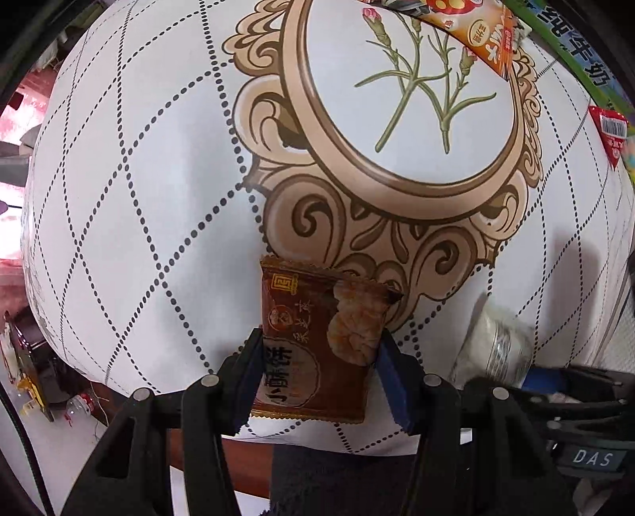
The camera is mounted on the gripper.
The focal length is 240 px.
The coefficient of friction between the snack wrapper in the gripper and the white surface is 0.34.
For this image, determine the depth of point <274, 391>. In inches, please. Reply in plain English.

From the lens, point <274, 391> is about 4.2 inches away.

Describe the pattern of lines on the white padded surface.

Dark dotted lines cross one another to form a diamond lattice.

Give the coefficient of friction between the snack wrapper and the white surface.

The coefficient of friction is 0.34.

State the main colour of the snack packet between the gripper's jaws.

The snack packet between the jaws is mainly brown.

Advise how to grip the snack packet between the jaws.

Grip gently to avoid crushing the contents.

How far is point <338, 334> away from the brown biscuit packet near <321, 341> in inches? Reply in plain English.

Between point <338, 334> and the brown biscuit packet near <321, 341>, the distance is 0.3 inches.

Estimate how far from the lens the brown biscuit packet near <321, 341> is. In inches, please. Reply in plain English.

Seen from the camera, the brown biscuit packet near <321, 341> lies at a depth of 4.0 inches.

